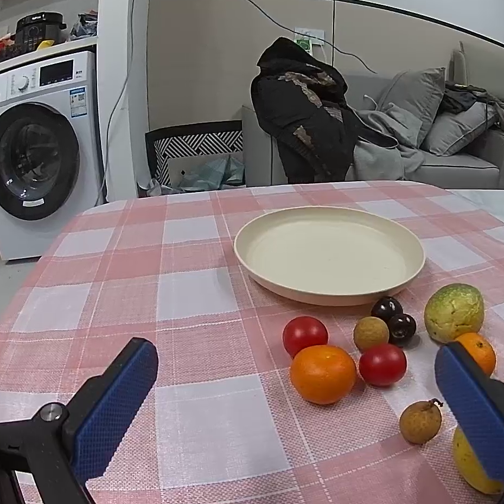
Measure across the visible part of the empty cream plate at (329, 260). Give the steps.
True size ~ 19.2 cm
Opposite edges: (234, 250), (425, 262)
Size in the image = sqrt((425 - 234)**2 + (262 - 250)**2) = 191 px
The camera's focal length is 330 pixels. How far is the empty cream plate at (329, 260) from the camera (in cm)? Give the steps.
Depth = focal length * true size / size in the image = 330 * 19.2 / 191 = 33.2 cm
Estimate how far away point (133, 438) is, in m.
0.156
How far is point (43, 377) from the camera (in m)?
0.181
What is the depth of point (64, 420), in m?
0.066
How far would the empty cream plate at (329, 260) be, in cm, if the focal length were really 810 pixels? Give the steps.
Depth = focal length * true size / size in the image = 810 * 19.2 / 191 = 81.4 cm
